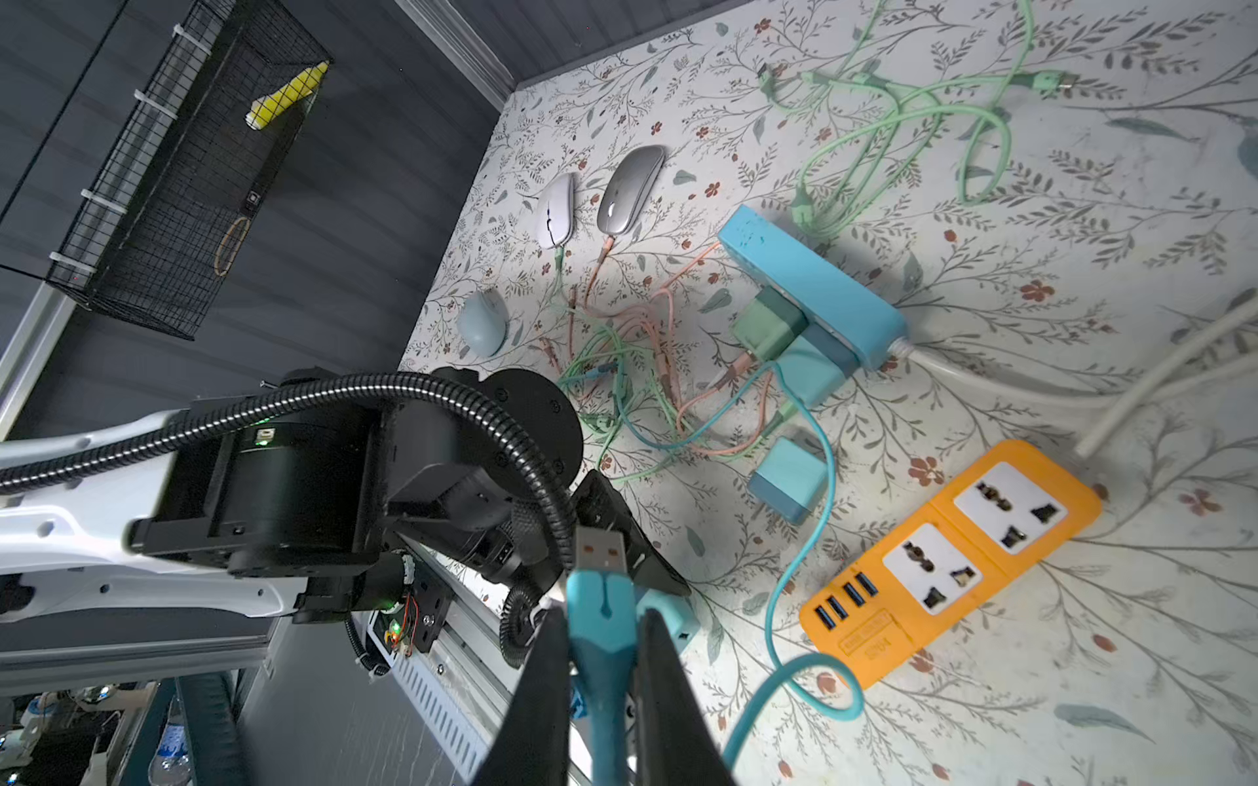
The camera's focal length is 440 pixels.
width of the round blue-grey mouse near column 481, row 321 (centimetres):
6.9
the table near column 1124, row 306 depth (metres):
0.254
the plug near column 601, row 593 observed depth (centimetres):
10.5
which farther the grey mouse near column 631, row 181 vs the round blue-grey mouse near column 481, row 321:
round blue-grey mouse
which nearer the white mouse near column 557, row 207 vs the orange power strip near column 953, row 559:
orange power strip
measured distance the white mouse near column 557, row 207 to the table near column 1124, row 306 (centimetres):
52.1
